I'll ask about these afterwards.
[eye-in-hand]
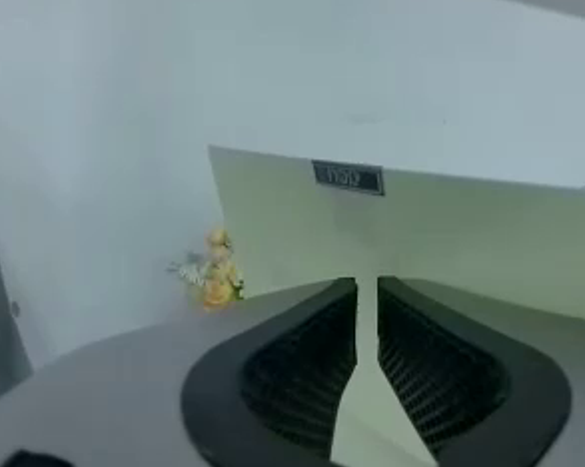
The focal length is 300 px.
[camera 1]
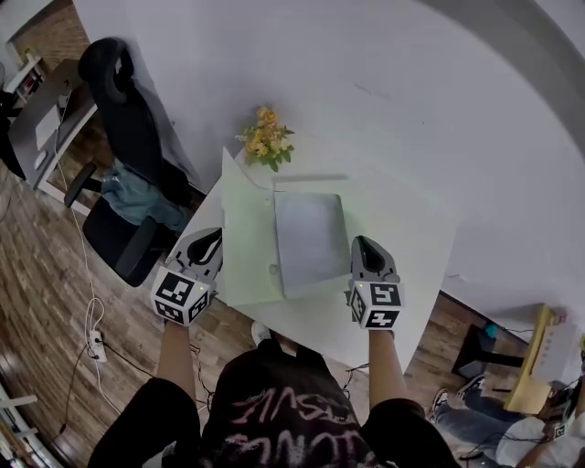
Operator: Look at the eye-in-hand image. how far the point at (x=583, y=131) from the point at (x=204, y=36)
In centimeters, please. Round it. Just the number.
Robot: 90
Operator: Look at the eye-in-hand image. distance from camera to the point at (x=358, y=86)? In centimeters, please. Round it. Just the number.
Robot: 49
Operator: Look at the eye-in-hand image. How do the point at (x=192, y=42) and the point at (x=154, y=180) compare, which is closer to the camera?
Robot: point at (x=192, y=42)
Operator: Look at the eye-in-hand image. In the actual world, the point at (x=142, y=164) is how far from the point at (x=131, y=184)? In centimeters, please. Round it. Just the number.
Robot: 5
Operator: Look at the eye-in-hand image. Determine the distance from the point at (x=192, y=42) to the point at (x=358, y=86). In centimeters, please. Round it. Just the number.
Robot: 32
